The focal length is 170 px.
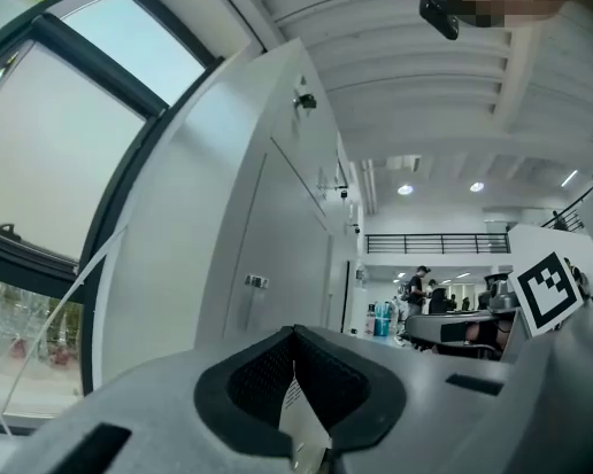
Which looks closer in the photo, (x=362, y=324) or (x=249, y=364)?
(x=249, y=364)

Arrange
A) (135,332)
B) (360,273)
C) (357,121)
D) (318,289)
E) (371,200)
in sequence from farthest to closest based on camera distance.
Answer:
(371,200) > (357,121) > (360,273) > (318,289) > (135,332)

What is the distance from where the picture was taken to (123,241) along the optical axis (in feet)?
0.98

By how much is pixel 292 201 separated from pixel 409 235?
641.7 centimetres

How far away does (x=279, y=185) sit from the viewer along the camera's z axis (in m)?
0.23

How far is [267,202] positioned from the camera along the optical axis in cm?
20.4

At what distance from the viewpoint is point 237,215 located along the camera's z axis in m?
0.16

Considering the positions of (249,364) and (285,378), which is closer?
(249,364)

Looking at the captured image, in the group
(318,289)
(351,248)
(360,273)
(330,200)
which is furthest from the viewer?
(360,273)

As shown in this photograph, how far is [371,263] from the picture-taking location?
572.7 centimetres

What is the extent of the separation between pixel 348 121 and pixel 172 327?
2.11 metres

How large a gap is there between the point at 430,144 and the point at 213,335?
2.11 m

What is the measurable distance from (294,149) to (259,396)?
30.8cm

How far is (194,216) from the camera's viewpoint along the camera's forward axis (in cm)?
16.8

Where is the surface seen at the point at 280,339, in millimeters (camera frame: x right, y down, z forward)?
(-8, 56, 86)

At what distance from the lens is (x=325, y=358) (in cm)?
7.2

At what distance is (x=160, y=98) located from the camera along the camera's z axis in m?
0.56

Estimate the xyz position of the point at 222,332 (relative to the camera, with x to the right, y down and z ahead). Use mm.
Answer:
(-66, 86, 135)

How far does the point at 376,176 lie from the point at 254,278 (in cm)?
573.3

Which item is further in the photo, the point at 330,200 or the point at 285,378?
the point at 330,200

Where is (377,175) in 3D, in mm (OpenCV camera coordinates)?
(2468, -1888, 4917)

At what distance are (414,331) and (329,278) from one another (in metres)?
0.25

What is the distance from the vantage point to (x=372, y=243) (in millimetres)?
5999
